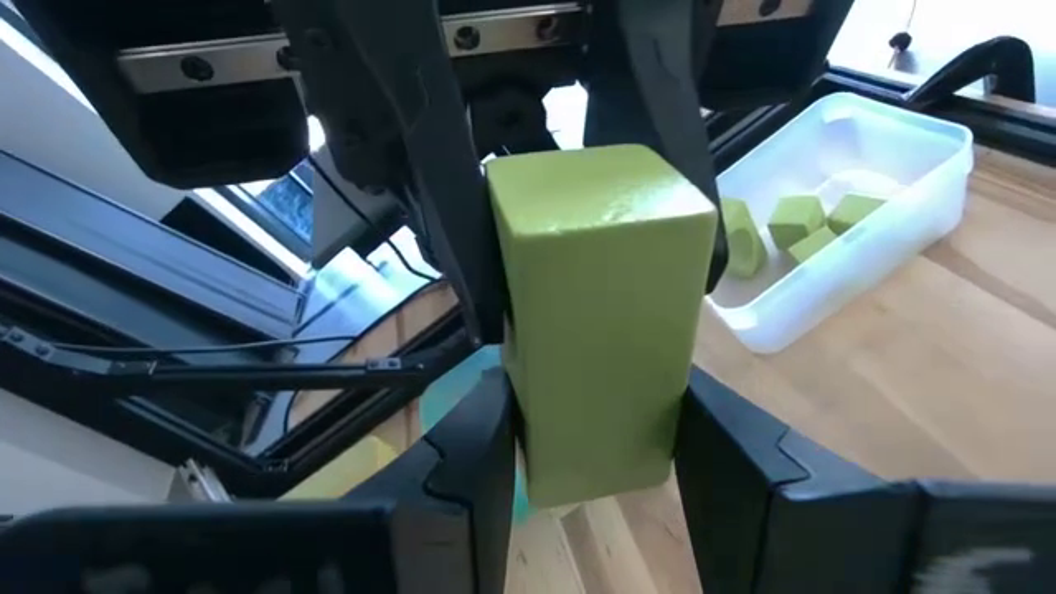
So how long's the yellow-green block @ column 606, row 221? (Unit: millimeters) Just the number. 63
Estimate the yellow-green block @ column 606, row 221's real width, not how big it looks in the image. (Unit: millimeters) Just the number. 29
Tell me which of the yellow-green cube @ column 743, row 233 and the yellow-green block @ column 606, row 221 is more distant from the lens. yellow-green cube
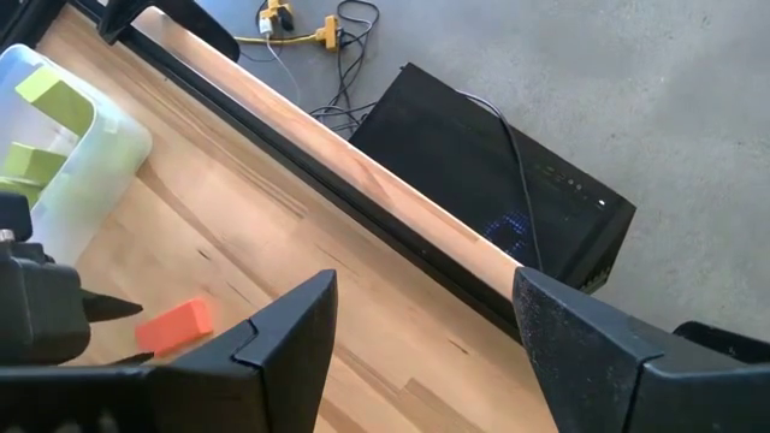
So how long's the orange block @ column 181, row 325? (Unit: millimeters) Just the number. 66
Estimate the orange block @ column 181, row 325's real width, not how big it looks in the image. (Unit: millimeters) Just the number. 31
